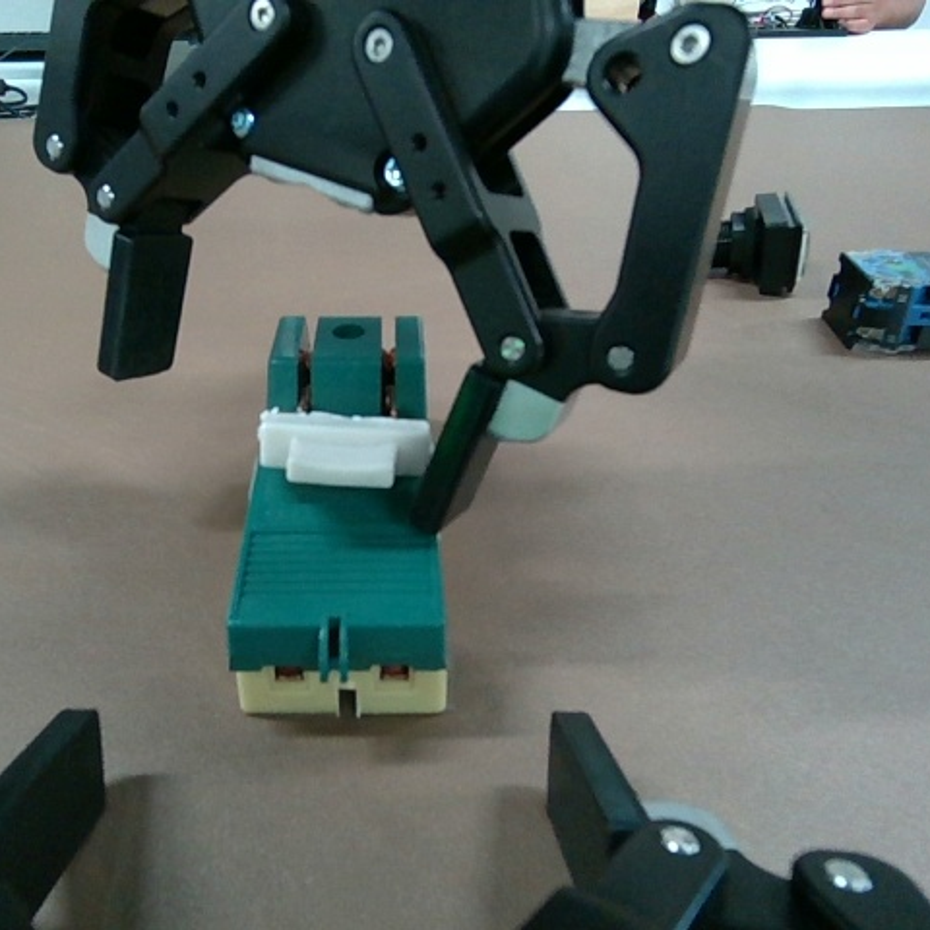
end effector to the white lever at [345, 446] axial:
6 mm
